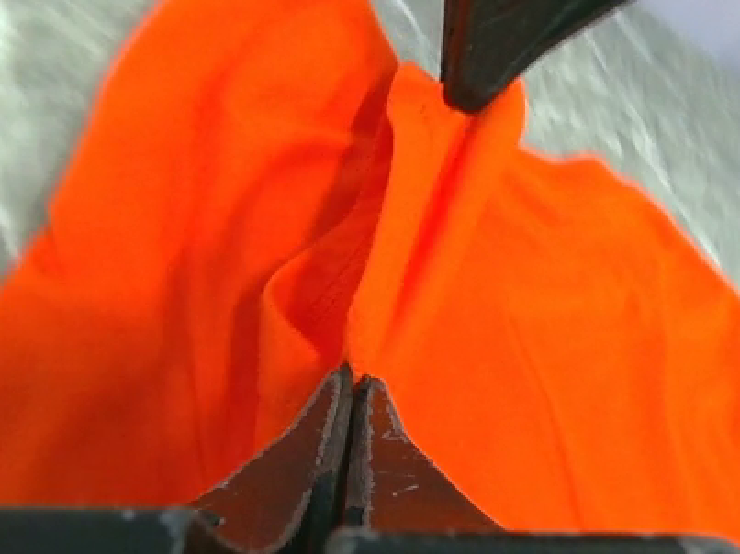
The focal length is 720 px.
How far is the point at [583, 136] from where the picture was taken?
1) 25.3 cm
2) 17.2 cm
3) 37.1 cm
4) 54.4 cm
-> 3
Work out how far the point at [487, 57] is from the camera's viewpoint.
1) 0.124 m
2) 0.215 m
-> 2
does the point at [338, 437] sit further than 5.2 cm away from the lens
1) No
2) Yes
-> 2
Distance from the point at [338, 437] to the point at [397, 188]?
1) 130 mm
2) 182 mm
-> 1
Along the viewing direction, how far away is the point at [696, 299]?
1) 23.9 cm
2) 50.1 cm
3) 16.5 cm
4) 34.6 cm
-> 4
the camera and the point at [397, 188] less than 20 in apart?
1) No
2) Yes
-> 2
